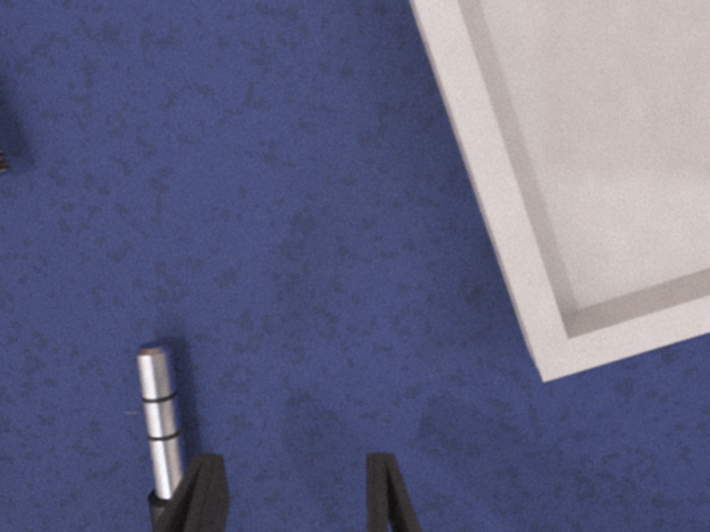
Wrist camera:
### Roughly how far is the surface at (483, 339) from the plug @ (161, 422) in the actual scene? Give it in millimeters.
60

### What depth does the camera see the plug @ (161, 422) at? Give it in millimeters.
117

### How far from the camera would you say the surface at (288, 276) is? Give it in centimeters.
11.7

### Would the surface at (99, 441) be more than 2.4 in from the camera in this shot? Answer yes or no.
yes

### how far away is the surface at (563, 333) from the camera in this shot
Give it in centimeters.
10.0

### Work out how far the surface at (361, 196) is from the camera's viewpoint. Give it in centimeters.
11.2

